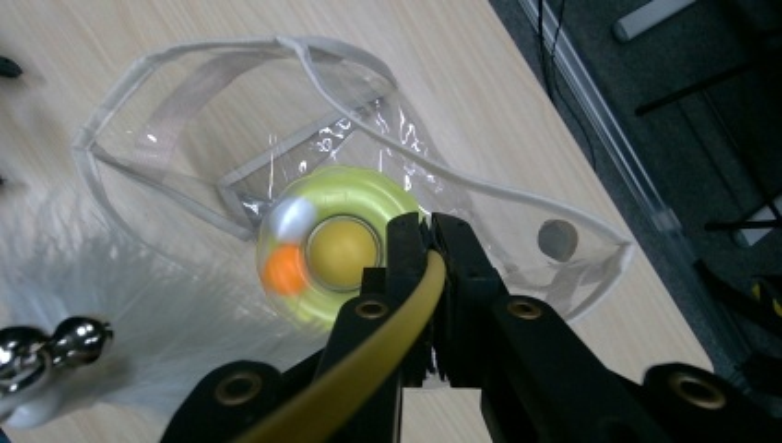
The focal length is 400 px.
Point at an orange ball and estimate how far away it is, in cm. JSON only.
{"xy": [283, 279], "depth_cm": 16.0}
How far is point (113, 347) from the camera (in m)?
0.34
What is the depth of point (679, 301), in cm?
118.2
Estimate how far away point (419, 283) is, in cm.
8.1
